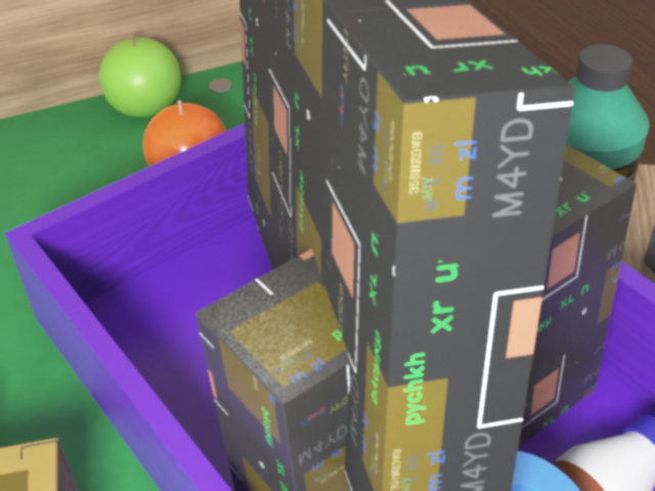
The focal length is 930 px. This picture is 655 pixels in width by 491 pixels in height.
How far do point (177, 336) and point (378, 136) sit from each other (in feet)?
1.053

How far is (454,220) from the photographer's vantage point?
28.1 cm

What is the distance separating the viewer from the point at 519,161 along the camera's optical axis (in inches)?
10.85

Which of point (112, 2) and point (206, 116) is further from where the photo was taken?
point (112, 2)

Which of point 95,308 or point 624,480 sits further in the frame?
point 95,308

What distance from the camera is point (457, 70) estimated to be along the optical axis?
27.7 cm

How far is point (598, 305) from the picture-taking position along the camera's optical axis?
47.7 cm

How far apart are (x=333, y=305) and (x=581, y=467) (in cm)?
16.1

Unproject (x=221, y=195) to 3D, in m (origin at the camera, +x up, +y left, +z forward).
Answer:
(0.033, 0.071, 0.619)

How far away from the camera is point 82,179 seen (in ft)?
2.276

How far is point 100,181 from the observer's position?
69.1cm

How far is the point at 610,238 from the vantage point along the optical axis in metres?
0.447

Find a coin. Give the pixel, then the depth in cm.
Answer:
(220,86), 77.4 cm

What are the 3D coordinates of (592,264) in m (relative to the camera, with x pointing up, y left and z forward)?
(-0.009, -0.128, 0.449)

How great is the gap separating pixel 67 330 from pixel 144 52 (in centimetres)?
27.8

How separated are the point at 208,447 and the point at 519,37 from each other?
66.46 inches

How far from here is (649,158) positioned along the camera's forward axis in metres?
1.720
